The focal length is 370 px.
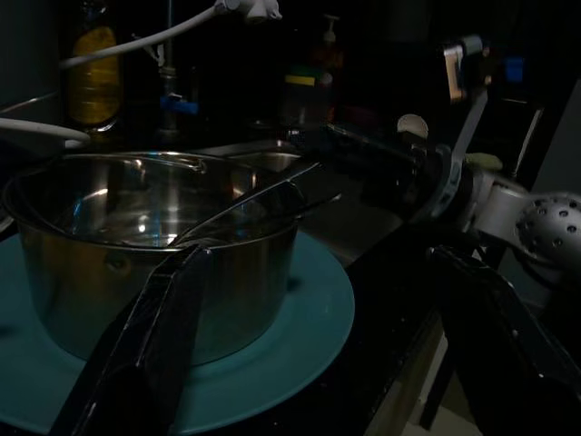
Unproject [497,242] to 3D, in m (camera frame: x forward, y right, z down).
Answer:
(0.295, 0.162, 0.028)

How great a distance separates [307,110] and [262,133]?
160 millimetres

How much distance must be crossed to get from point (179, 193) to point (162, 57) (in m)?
0.437

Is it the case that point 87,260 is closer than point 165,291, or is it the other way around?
point 165,291

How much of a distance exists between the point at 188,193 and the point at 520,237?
0.251 meters

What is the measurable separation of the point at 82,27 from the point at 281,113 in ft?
1.582

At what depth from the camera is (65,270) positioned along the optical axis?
0.488ft

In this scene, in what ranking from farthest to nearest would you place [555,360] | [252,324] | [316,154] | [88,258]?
[316,154] > [252,324] > [88,258] > [555,360]

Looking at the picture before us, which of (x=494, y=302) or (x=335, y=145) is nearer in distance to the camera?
(x=494, y=302)

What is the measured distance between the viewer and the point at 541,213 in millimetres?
273

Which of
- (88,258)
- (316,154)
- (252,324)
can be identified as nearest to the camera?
(88,258)

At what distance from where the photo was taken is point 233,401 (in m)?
0.152

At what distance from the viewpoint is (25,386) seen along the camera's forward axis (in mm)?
144

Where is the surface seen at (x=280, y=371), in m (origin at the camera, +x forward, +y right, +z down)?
(0.173, -0.008, 0.077)

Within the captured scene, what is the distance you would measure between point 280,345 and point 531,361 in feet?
0.466

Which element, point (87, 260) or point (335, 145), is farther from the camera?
point (335, 145)

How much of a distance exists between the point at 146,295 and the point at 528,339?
7.7cm

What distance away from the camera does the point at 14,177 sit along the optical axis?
0.175 metres

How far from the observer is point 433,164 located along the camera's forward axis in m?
0.268

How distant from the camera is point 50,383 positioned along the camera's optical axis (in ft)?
0.485

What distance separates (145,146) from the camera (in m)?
0.579

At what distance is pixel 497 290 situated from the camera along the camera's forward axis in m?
0.079

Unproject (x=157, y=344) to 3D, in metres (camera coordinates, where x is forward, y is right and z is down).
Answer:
(0.069, -0.027, 0.026)
